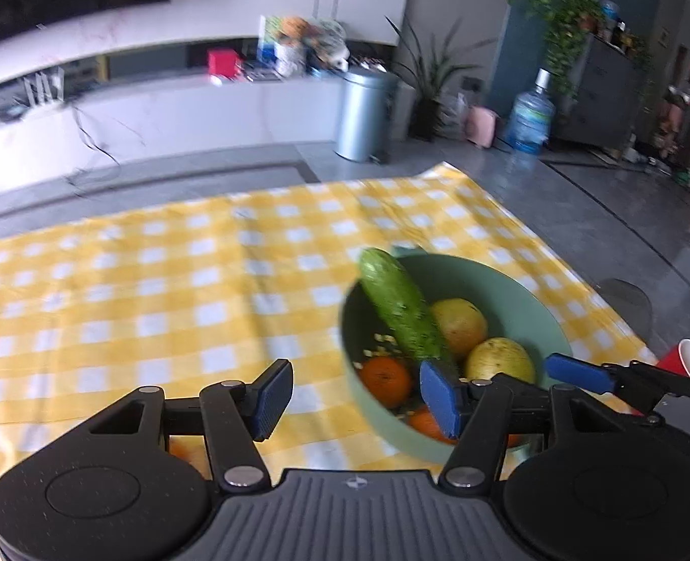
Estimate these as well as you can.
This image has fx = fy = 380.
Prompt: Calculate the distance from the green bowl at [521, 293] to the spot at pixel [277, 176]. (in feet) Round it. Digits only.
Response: 4

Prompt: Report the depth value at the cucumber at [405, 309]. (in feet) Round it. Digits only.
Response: 1

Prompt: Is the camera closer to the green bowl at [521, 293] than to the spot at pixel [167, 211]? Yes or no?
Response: yes

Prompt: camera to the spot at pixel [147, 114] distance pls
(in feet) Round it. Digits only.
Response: 4

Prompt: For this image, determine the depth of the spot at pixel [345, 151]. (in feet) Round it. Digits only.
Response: 5

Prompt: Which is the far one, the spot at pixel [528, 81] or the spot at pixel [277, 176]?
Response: spot at pixel [528, 81]

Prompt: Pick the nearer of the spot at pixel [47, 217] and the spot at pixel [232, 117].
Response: spot at pixel [47, 217]

